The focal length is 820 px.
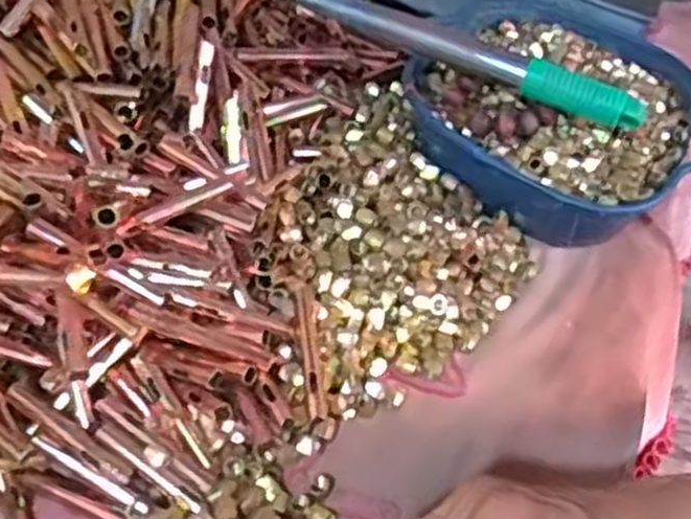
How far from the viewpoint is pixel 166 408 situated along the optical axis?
48.5 cm

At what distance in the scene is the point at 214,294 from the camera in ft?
1.64

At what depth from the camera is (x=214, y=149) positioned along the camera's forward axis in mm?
585

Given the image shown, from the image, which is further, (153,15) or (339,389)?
(153,15)

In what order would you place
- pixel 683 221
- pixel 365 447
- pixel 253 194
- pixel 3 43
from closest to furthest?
pixel 365 447 < pixel 253 194 < pixel 3 43 < pixel 683 221

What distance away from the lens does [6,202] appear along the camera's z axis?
505mm

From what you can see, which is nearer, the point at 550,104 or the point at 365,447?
the point at 365,447

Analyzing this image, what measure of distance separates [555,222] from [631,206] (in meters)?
0.06

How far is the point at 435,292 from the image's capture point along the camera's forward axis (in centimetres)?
54.6

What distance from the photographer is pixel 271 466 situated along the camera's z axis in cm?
48.0

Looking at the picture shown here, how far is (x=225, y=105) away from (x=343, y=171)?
0.09 metres

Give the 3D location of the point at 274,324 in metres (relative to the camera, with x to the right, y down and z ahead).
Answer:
(-0.042, 0.040, 0.515)

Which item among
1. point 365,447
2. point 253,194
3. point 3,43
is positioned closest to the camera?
point 365,447

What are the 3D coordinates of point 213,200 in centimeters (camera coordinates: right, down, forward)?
(-8.2, -3.8, 53.7)

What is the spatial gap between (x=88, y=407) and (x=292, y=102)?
0.27m

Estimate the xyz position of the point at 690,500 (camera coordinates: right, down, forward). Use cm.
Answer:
(14.6, 10.3, 33.2)

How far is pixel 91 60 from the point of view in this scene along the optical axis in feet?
1.93

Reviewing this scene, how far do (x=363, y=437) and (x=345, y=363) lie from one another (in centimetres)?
4.9

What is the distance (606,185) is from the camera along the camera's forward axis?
55.1cm

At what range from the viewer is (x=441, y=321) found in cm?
54.3

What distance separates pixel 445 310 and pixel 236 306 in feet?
0.45

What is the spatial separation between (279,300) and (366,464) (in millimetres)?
122

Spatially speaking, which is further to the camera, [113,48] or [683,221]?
[683,221]
